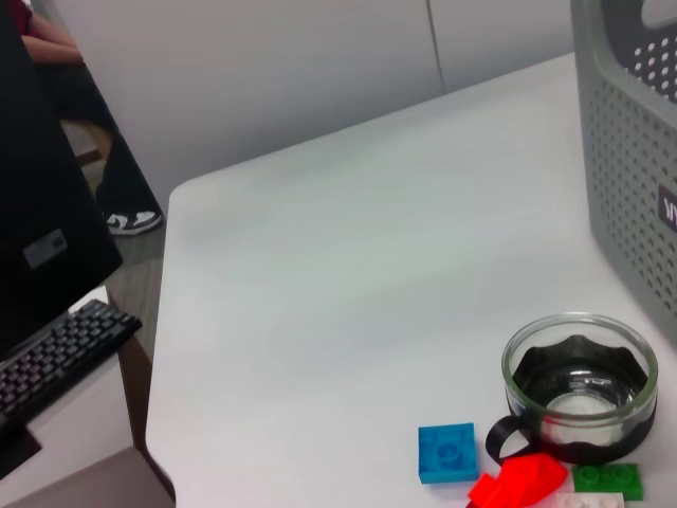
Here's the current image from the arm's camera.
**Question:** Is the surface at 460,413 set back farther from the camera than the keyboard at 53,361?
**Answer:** no

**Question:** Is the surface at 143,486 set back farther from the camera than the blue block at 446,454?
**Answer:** yes

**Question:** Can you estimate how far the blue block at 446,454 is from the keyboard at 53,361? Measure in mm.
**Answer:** 638 mm

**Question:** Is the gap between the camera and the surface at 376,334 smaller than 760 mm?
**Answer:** yes

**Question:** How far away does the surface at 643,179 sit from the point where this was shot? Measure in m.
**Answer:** 0.354 m

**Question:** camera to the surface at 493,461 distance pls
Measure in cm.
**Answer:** 35.3 cm

